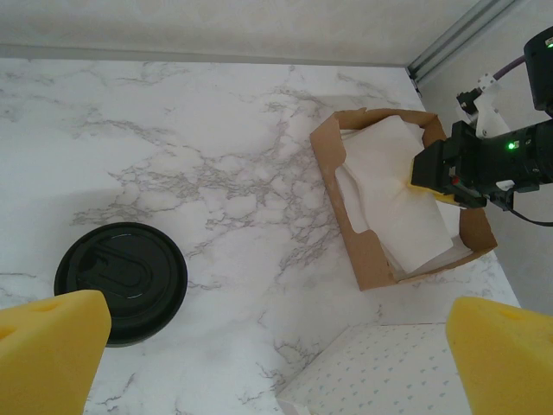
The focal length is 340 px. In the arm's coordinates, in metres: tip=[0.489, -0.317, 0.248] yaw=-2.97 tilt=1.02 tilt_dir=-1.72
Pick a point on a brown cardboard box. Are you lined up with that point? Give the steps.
Brown cardboard box: pixel (343, 217)
Going straight down, the gripper lands at: (154, 341)
Gap right in the image ≈ 0.191 m
Gap up in the image ≈ 0.143 m
Image right, in the arm's axes = (cos(yaw), sin(yaw)) = (cos(-2.97), sin(-2.97)) = (-0.985, -0.171)
Image up, in the arm's axes = (-sin(yaw), cos(yaw)) = (0.171, -0.985)
Move = gap right × image right + gap up × image up = 0.191 × (-0.985, -0.171) + 0.143 × (0.171, -0.985) = (-0.164, -0.174) m
Target = tip + move = (0.489, -0.317) + (-0.164, -0.174) = (0.325, -0.491) m
Length of the move = √((-0.164)² + (-0.174)²) = 0.239 m
Lined up (within 0.02 m)? 0.239 ≥ 0.02, so no
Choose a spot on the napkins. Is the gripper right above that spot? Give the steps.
Napkins: pixel (399, 194)
Going straight down, the gripper lands at: (154, 341)
Gap right in the image ≈ 0.256 m
Gap up in the image ≈ 0.176 m
Image right, in the arm's axes = (cos(yaw), sin(yaw)) = (cos(-2.97), sin(-2.97)) = (-0.985, -0.171)
Image up, in the arm's axes = (-sin(yaw), cos(yaw)) = (0.171, -0.985)
Move = gap right × image right + gap up × image up = 0.256 × (-0.985, -0.171) + 0.176 × (0.171, -0.985) = (-0.222, -0.217) m
Target = tip + move = (0.489, -0.317) + (-0.222, -0.217) = (0.267, -0.534) m
Length of the move = √((-0.222)² + (-0.217)²) = 0.310 m
Lined up (within 0.02 m)? 0.310 ≥ 0.02, so no
